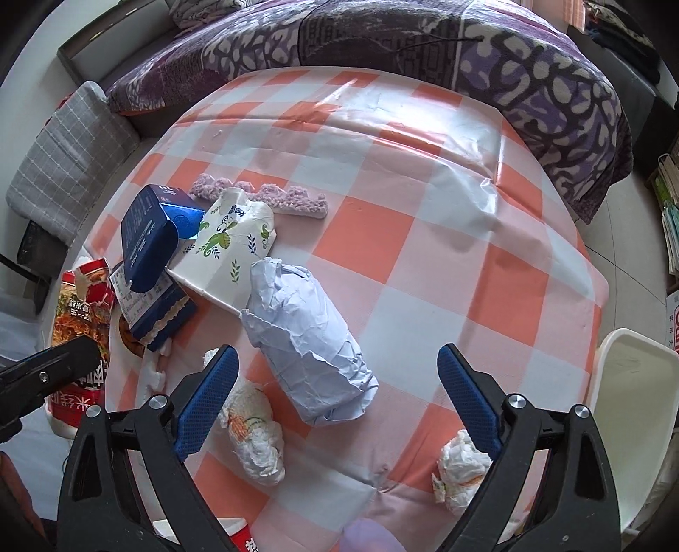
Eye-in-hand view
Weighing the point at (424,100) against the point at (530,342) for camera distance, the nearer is the point at (530,342).
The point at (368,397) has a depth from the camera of 127 mm.
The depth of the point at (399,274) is 168 mm.
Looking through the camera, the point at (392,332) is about 156 mm away.
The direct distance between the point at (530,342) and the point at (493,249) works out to 69 mm.
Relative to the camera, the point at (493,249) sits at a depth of 158 mm.
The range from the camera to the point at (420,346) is 150 mm.
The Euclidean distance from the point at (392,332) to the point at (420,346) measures 20 mm.
